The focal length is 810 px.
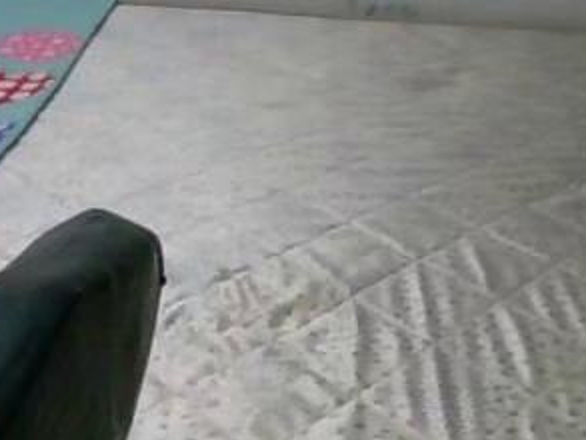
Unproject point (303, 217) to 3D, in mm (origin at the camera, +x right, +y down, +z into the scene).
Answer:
(13, -4, 883)

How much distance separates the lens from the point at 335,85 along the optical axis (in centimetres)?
122.3

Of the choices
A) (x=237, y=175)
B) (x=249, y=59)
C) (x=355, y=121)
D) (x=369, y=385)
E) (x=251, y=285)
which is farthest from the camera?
(x=249, y=59)

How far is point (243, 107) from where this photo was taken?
113.5 centimetres

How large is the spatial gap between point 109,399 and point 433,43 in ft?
4.544

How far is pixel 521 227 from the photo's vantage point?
34.65 inches

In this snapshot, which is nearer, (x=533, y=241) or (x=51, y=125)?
(x=533, y=241)

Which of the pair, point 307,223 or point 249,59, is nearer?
point 307,223

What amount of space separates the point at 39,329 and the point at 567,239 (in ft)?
2.806

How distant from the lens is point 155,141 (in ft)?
3.387

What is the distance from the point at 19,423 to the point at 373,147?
993 mm

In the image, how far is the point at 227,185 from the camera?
0.941 meters

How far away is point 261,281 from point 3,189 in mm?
331

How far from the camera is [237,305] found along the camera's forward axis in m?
0.748

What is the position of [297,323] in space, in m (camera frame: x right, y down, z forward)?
(0.005, 0.091, 0.726)

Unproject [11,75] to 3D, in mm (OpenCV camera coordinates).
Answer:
(-395, -205, 1182)

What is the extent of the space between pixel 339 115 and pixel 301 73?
0.548ft

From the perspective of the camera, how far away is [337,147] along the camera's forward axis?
1039 mm

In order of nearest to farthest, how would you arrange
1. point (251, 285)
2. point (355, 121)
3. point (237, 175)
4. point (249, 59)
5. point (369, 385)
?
1. point (369, 385)
2. point (251, 285)
3. point (237, 175)
4. point (355, 121)
5. point (249, 59)

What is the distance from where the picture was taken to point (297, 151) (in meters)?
1.023

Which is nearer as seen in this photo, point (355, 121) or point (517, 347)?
point (517, 347)

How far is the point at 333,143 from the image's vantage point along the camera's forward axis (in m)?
1.044

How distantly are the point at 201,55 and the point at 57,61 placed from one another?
0.216 metres
